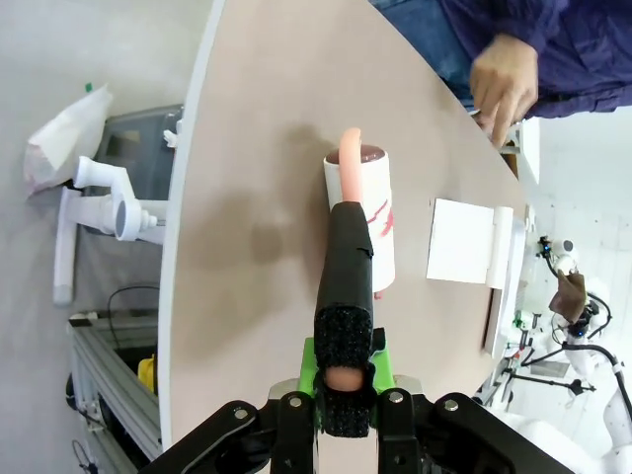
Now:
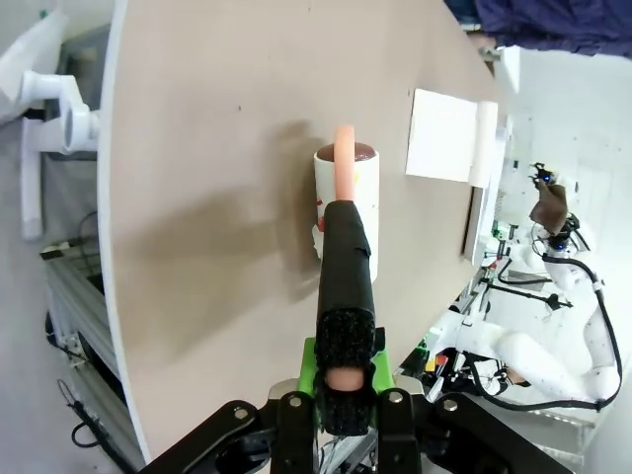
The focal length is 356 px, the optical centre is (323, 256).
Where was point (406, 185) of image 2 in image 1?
[427, 287]
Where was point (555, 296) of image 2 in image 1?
[578, 382]
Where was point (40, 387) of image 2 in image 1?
[54, 445]
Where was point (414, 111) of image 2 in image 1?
[434, 219]
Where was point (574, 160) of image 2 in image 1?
[595, 243]
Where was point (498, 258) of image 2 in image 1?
[520, 348]
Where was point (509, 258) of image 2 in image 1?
[531, 347]
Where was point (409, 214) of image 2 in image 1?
[429, 315]
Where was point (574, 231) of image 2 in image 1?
[593, 317]
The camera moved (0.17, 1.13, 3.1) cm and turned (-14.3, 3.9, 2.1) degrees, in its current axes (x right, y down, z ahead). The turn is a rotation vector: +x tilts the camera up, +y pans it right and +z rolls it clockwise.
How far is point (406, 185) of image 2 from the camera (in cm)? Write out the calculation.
In image 1: (427, 287)
Lens distortion: small
With the camera's turn undone = (427, 287) rotated by (14.3, -3.9, -2.1) degrees = (401, 194)
Shift in y = 194 - 185 = 9 px, too small to triangulate
Depth ≈ 41.9 cm
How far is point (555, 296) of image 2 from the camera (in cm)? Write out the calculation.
In image 1: (578, 382)
Lens distortion: too large to triangulate
Depth ≈ 218.8 cm
